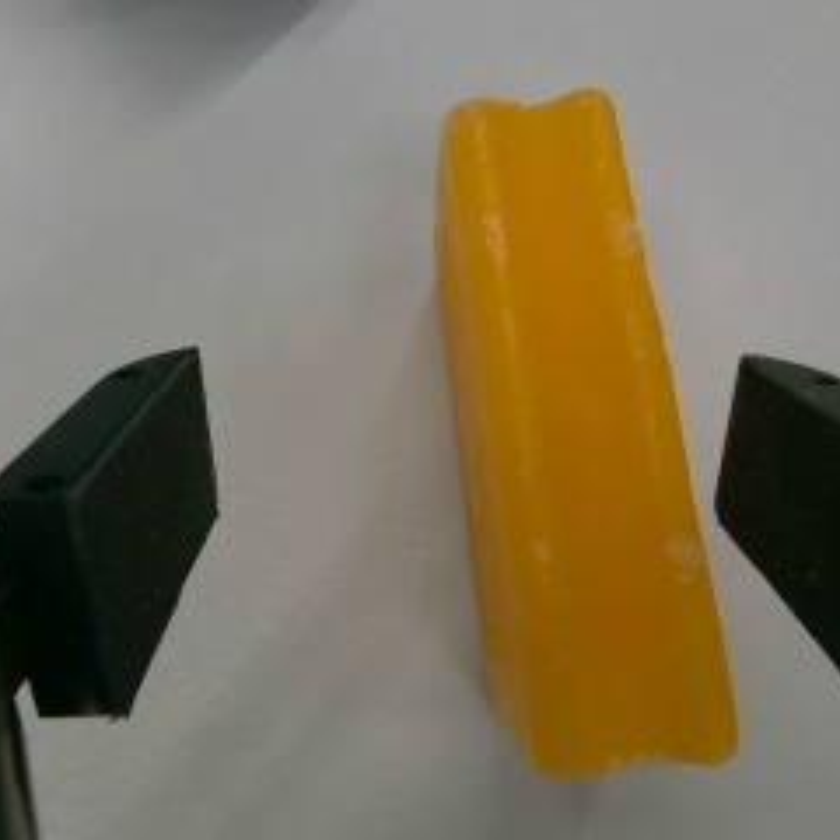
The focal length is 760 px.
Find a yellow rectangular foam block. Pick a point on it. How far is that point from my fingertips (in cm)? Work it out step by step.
Where the fingertips would meet: pixel (450, 387), depth: about 10.8 cm
Yellow rectangular foam block: pixel (610, 677), depth: about 10.9 cm
Forward = object depth - fingertip depth = 10.9 - 10.8 = 0.1 cm
Right of the fingertips: about 2.3 cm
Down from the fingertips: about 4.2 cm
Total distance = sqrt(forward^2 + right^2 + down^2) = sqrt(0.1^2 + 2.3^2 + 4.2^2) = 4.8 cm
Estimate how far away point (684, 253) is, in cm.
19.7
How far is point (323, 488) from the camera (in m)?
0.179
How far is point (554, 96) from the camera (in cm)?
20.8
